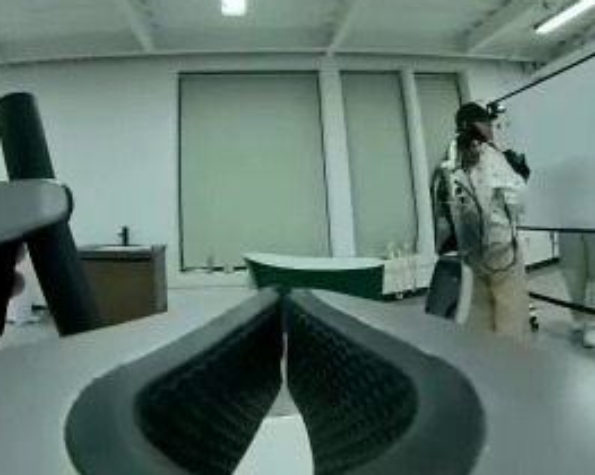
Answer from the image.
Which one is deeper in the image, pixel 363,177 or pixel 130,270?
Answer: pixel 363,177
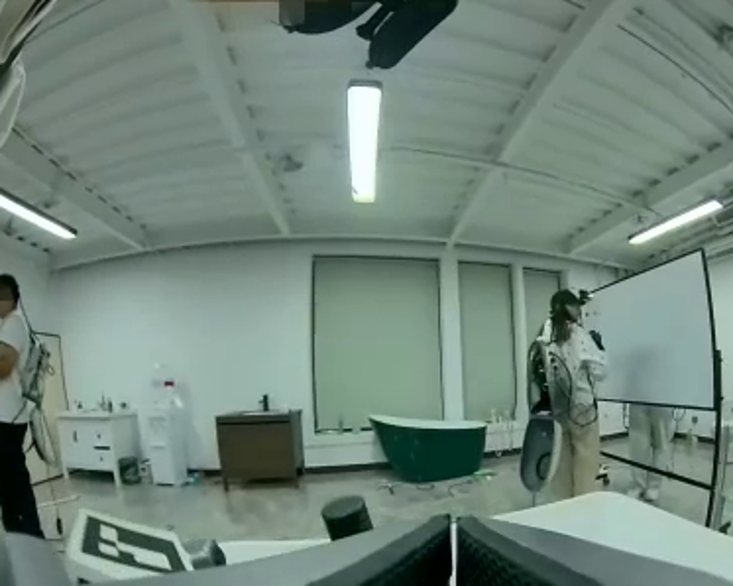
Which one is deeper in the image, pixel 623,303 or pixel 543,181?
Answer: pixel 543,181
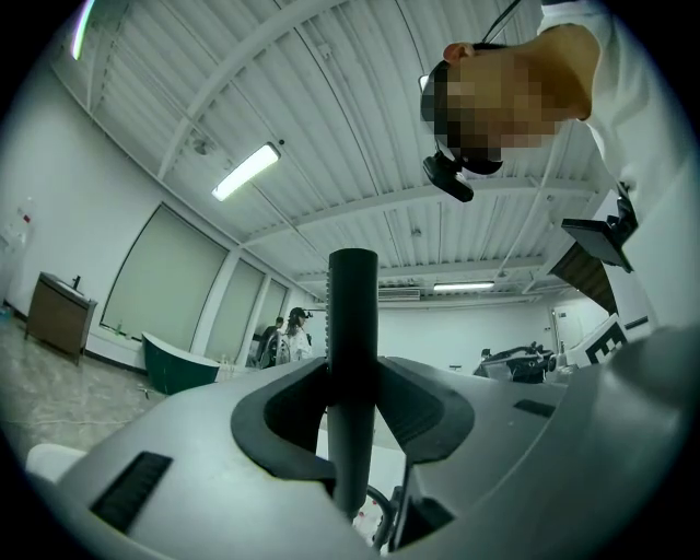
Which one is deeper in the image, pixel 265,217 or pixel 335,147?
Answer: pixel 265,217
